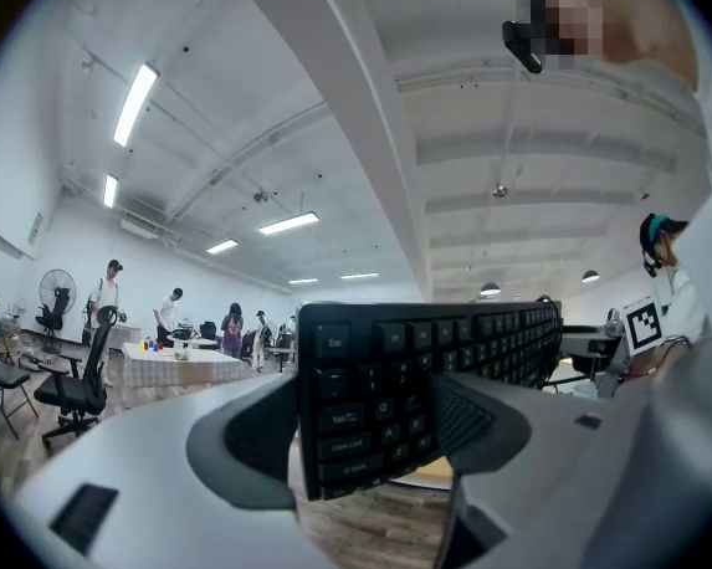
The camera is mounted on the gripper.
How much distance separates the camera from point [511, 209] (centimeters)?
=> Approx. 309.5 cm.
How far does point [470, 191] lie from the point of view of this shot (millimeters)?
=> Approx. 2969 mm.
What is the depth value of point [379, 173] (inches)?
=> Approx. 41.9 in.
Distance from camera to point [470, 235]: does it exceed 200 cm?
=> Yep.
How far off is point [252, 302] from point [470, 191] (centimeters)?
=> Approx. 712.5 cm.
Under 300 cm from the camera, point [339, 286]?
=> Nope.
